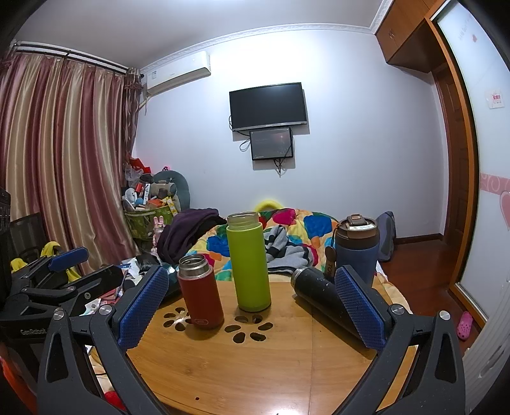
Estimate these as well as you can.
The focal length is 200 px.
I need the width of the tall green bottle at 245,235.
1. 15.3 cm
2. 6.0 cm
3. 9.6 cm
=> 2.
